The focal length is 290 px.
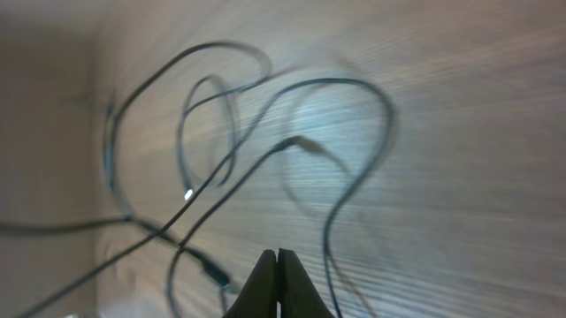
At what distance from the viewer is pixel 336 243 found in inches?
9.17

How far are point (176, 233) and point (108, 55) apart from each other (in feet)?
1.71

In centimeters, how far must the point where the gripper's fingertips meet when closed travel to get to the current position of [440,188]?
13.1

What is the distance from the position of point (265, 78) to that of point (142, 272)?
0.46 m

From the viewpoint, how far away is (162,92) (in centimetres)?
47.1

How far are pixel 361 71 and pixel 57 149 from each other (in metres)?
0.85

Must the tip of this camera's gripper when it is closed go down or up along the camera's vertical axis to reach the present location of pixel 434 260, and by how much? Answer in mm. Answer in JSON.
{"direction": "down", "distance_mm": 30}

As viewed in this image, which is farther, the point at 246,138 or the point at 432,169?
the point at 246,138

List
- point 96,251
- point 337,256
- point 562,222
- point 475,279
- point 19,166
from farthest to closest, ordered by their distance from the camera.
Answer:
point 96,251 > point 19,166 > point 337,256 > point 475,279 > point 562,222

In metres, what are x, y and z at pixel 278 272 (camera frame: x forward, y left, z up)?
(0.084, 0.001, -0.033)

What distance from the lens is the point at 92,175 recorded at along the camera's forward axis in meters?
0.81

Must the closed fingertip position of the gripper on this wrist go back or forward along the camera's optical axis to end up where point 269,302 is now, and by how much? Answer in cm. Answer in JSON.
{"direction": "back", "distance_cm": 3.1}

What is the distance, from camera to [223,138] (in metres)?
0.35

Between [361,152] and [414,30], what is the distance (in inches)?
3.52

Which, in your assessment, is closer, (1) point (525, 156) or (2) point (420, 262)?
(1) point (525, 156)

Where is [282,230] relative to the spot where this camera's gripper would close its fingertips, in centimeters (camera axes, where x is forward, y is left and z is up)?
(18.1, -0.2, -3.5)

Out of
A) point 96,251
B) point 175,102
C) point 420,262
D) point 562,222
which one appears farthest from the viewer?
point 96,251

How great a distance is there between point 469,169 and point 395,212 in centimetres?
5.4

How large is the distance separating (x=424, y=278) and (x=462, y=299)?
0.02 meters

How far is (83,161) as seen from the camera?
79.8 centimetres

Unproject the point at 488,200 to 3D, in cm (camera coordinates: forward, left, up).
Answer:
(16.0, -11.8, -2.4)

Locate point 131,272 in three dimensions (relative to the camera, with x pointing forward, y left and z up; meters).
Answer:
(0.588, 0.308, -0.236)

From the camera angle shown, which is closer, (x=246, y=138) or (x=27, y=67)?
(x=246, y=138)

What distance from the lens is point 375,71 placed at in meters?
0.21

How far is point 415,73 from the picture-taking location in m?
0.19

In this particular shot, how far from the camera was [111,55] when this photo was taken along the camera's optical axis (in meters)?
0.67

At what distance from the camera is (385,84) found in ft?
0.67
